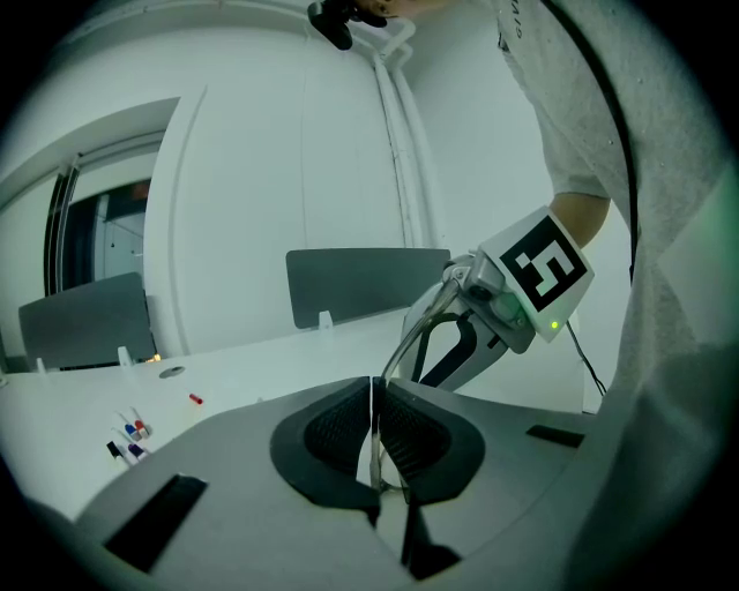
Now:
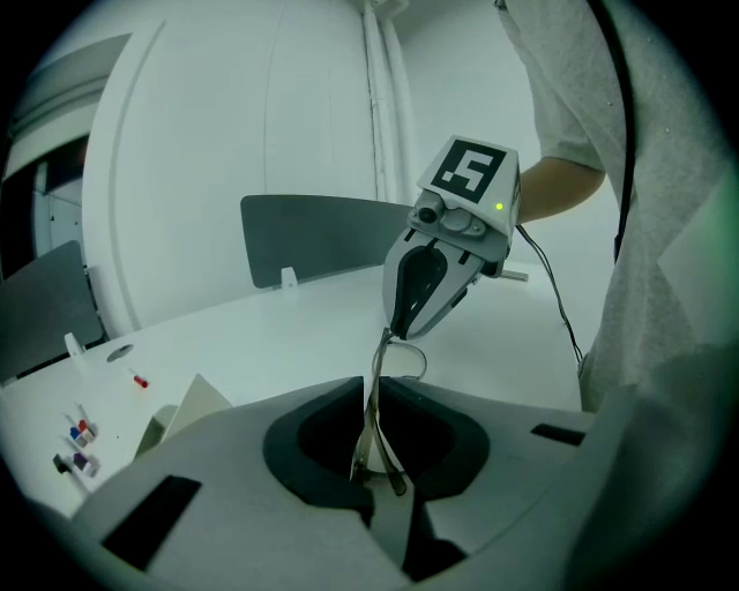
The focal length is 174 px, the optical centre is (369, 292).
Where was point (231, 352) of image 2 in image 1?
[275, 384]
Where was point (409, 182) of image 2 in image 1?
[434, 226]
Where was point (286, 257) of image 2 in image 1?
[324, 302]
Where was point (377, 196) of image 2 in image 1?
[404, 242]
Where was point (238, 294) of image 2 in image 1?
[280, 332]
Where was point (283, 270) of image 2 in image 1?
[320, 314]
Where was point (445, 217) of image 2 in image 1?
moved
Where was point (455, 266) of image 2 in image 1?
moved
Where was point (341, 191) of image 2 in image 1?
[372, 239]
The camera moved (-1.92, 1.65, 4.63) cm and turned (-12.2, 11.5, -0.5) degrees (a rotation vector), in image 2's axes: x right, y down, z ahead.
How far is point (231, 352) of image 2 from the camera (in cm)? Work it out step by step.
Same point in image 1: (275, 384)
Lens distortion: too large to triangulate
Depth ~ 19.6 cm
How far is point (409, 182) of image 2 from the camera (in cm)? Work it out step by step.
Same point in image 1: (434, 226)
Lens distortion: too large to triangulate
Depth ~ 86.4 cm
